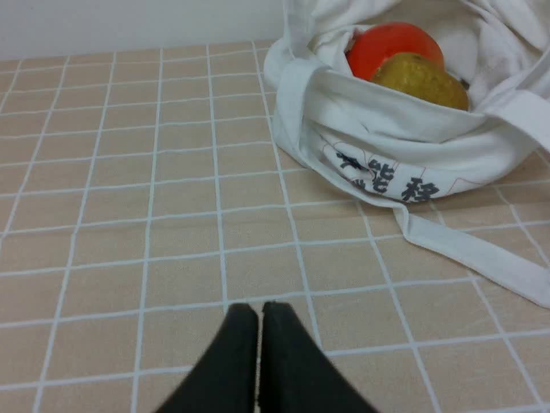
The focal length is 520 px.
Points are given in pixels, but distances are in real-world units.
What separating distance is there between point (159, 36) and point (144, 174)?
8.50 inches

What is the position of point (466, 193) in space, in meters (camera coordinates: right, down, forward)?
(0.130, -0.009, 0.360)

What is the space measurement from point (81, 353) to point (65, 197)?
136mm

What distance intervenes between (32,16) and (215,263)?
354 mm

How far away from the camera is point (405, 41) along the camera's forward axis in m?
0.372

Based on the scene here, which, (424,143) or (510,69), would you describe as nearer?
(424,143)

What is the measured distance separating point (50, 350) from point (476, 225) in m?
0.264

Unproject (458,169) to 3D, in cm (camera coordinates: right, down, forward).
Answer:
(11.1, -2.2, 32.1)

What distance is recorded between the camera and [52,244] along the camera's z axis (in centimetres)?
32.8

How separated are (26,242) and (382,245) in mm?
229

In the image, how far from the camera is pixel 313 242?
12.89 inches

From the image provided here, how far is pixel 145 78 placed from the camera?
1.619 feet

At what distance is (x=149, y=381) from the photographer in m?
0.257

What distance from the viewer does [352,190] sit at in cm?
32.4

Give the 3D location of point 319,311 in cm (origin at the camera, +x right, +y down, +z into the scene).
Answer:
(2.5, 5.8, 28.8)

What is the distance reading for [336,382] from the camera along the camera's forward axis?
0.271 feet

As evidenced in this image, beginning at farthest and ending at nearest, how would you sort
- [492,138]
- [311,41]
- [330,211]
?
1. [311,41]
2. [330,211]
3. [492,138]

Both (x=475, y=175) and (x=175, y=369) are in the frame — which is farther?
(x=475, y=175)

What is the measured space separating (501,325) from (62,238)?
10.50 inches

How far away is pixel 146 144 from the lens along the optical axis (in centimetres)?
41.1

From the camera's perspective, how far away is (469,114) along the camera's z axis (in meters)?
0.304

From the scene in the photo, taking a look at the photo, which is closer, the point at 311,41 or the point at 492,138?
the point at 492,138

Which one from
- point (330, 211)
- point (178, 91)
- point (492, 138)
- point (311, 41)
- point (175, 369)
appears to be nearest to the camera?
point (175, 369)
